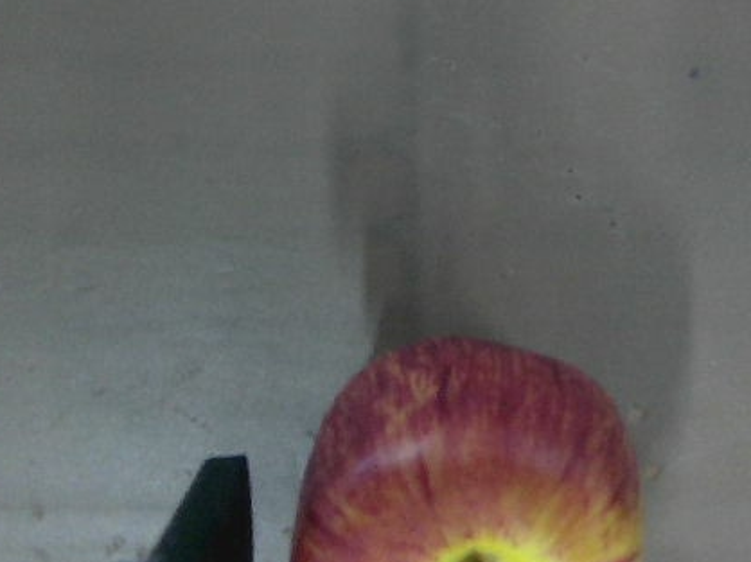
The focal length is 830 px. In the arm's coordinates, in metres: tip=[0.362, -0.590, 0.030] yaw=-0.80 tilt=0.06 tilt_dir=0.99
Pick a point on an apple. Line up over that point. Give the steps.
Apple: pixel (473, 476)
Where the gripper would land: (501, 478)
Offset right in the picture ≈ -0.007 m
Offset up in the picture ≈ 0.013 m
Picture right, in the arm's axes = (cos(yaw), sin(yaw)) = (cos(-0.80), sin(-0.80)) = (0.697, -0.717)
Picture up, in the arm's axes = (-sin(yaw), cos(yaw)) = (0.717, 0.697)
Move = offset right * picture right + offset up * picture up = -0.007 * (0.697, -0.717) + 0.013 * (0.717, 0.697) = (0.004, 0.014) m
New position = tip + move = (0.362, -0.590) + (0.004, 0.014) = (0.366, -0.576) m
Length of the move = sqrt(0.004^2 + 0.014^2) = 0.015 m
Already lined up (within 0.02 m)? 0.015 < 0.02, so yes
